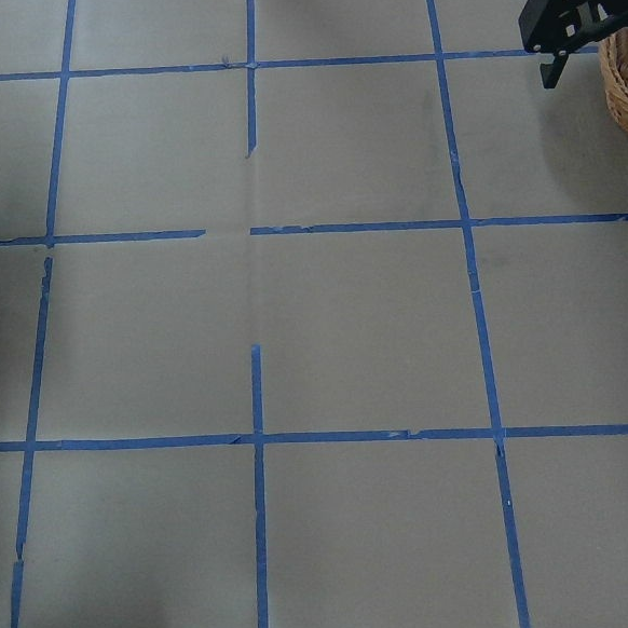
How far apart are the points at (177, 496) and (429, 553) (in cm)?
25.5
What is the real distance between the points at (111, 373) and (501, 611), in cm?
45.1
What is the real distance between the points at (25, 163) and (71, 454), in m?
0.367
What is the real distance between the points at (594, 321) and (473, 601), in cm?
32.2
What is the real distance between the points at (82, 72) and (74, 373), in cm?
40.5
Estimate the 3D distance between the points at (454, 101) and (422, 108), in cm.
4.2
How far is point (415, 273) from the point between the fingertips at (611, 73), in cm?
35.2
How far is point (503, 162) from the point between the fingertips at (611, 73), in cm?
36.2
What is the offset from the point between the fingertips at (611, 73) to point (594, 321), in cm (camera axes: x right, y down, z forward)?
11.8, 20.7, 27.6
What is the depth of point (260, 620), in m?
0.714
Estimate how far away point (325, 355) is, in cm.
81.8
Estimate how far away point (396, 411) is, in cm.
79.1
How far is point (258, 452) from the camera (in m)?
0.777
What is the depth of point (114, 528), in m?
0.755
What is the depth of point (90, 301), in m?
0.861
